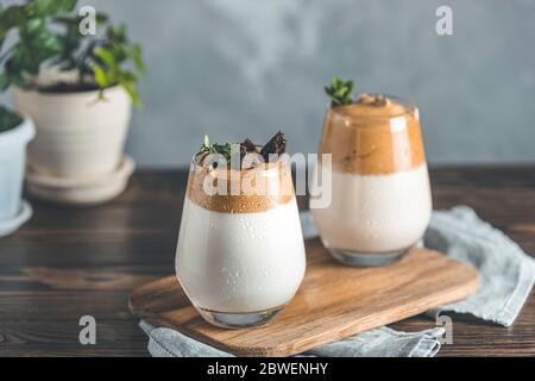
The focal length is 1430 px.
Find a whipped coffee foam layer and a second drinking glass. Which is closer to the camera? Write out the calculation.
Whipped coffee foam layer: at (240, 187), depth ≈ 93.8 cm
Second drinking glass: at (373, 181), depth ≈ 105.2 cm
Comparison: 93.8 < 105.2
Answer: whipped coffee foam layer
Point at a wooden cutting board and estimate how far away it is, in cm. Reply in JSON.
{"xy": [320, 303], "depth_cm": 102.0}
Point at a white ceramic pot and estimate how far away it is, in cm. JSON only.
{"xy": [76, 131], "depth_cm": 126.4}
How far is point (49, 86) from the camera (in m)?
1.287
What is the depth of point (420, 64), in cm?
144.5
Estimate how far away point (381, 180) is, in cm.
105.3
